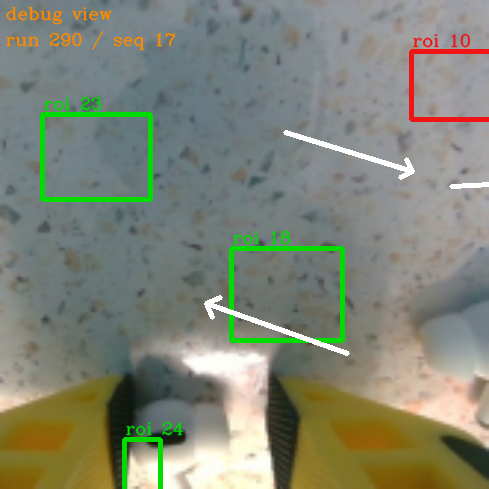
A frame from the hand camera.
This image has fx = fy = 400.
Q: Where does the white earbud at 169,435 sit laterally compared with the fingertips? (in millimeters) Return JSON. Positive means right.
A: {"right_mm": -6}
